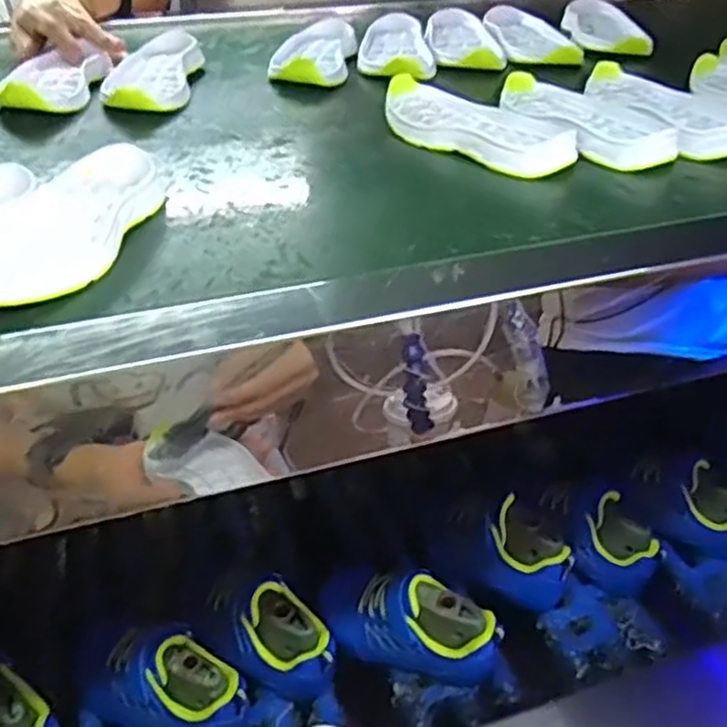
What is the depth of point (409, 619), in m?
0.553
